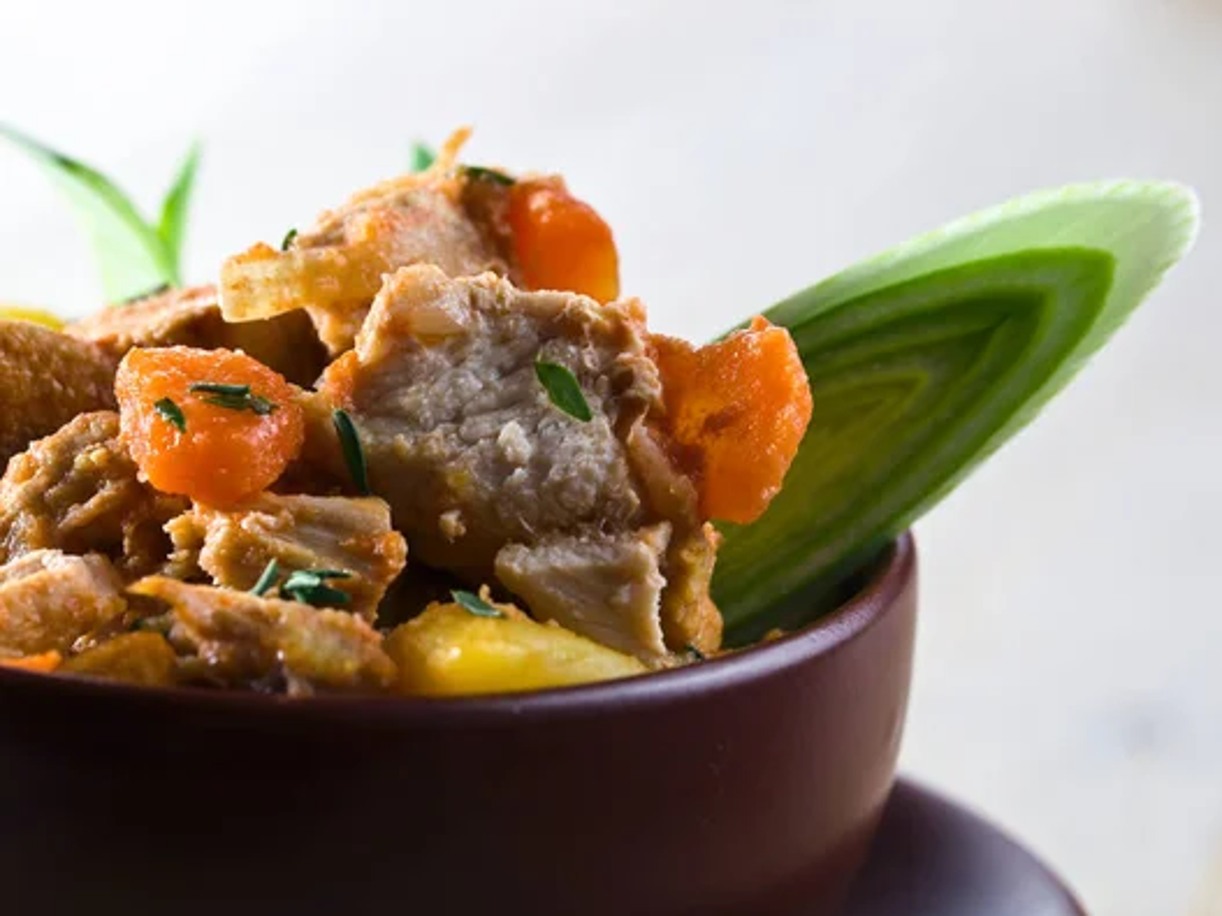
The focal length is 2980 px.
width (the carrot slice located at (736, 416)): 20 millimetres
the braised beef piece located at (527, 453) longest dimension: 49 millimetres
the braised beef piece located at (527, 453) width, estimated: 33 millimetres
